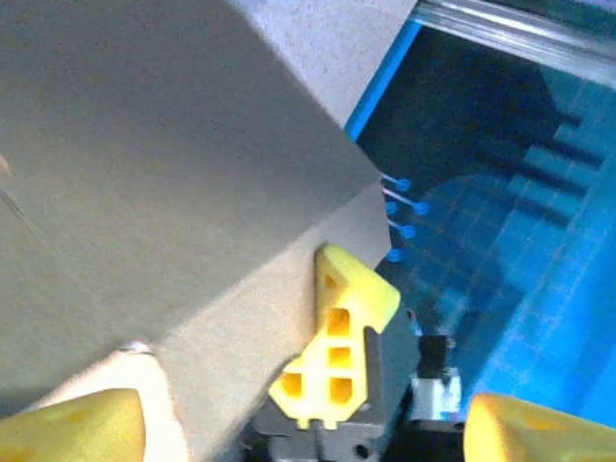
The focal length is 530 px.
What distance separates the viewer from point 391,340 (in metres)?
0.196

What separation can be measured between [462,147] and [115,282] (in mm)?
655

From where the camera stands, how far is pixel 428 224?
0.715 meters

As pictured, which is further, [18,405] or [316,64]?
[316,64]

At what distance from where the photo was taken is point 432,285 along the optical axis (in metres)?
0.694

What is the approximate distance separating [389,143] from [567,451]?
71.4 centimetres

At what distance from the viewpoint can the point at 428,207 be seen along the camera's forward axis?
2.363 ft

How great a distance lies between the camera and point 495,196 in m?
0.693

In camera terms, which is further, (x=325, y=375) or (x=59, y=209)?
(x=325, y=375)

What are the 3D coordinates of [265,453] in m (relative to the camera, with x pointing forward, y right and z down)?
(0.218, -0.018, 0.091)

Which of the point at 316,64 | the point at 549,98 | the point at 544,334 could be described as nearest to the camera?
the point at 316,64

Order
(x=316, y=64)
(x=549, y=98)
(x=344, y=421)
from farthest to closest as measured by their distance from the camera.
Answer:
1. (x=549, y=98)
2. (x=316, y=64)
3. (x=344, y=421)

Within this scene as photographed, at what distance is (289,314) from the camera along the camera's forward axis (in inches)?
7.12

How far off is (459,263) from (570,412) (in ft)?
0.689

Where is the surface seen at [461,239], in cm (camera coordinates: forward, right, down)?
(69.6, 20.0, 1.0)

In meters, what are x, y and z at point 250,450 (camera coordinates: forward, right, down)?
(0.224, -0.024, 0.093)

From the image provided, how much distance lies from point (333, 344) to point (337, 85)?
19.92 inches

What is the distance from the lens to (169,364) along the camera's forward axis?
0.124 metres

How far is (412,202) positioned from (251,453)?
0.549m

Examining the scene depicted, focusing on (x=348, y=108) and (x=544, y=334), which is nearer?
(x=544, y=334)

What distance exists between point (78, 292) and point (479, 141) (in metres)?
0.667

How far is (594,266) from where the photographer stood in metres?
0.634

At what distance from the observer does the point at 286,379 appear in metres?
0.201
